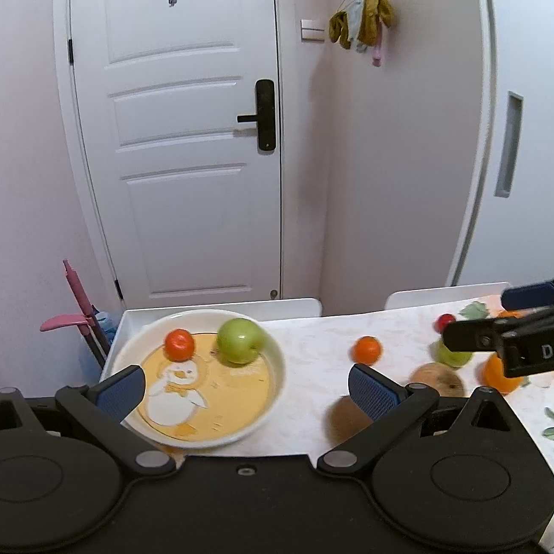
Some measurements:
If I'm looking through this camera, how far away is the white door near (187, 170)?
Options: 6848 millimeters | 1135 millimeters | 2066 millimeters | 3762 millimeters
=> 1135 millimeters
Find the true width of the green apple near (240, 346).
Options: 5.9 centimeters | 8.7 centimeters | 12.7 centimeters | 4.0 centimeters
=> 5.9 centimeters
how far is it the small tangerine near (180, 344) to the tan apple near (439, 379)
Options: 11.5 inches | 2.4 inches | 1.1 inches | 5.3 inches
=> 11.5 inches
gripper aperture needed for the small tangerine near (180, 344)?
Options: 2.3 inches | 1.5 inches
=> 1.5 inches
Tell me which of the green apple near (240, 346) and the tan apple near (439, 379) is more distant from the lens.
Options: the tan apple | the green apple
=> the green apple
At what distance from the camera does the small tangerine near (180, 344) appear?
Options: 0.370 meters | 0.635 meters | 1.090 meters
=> 0.370 meters
